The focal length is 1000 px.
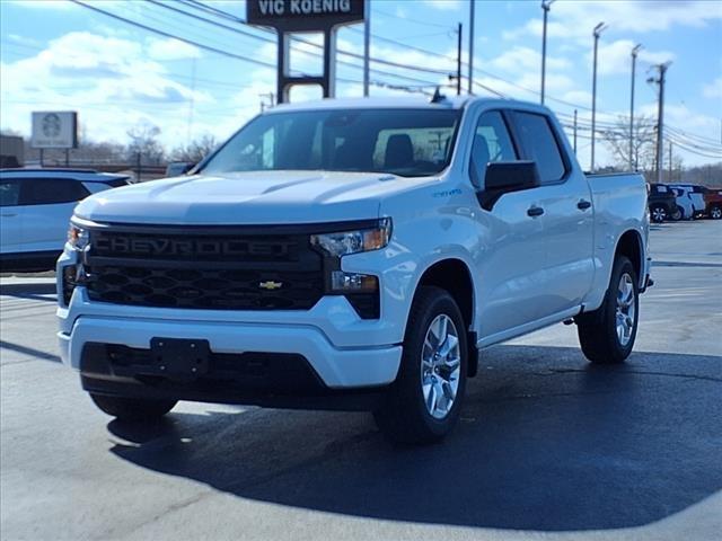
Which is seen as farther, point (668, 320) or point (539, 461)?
point (668, 320)

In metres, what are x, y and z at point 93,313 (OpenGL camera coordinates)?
(-1.49, -0.24, -5.58)

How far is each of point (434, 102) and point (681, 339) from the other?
4.57m

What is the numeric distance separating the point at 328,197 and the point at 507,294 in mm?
1877

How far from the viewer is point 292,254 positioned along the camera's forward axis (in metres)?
5.20

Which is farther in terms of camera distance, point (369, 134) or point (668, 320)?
point (668, 320)

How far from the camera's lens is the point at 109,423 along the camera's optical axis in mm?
6703

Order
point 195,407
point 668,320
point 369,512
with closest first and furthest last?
point 369,512, point 195,407, point 668,320

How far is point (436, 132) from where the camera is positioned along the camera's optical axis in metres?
6.68

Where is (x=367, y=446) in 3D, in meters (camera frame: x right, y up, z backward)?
(0.04, -1.05, -5.99)

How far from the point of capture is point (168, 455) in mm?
5922

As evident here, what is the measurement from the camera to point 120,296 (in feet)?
18.3

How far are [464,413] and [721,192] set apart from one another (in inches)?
2131

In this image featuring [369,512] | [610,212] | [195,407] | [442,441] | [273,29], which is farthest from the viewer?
[273,29]

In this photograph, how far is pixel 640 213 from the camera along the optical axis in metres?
9.14

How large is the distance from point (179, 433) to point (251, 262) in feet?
5.67

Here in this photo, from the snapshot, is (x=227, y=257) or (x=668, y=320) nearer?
(x=227, y=257)

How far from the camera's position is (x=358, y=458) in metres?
5.76

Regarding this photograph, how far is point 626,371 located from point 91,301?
185 inches

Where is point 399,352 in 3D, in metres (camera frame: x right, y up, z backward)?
(0.21, -0.44, -5.40)

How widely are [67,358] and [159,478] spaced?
0.92m

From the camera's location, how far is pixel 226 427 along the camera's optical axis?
6.56 meters

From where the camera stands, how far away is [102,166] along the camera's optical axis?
72188 millimetres
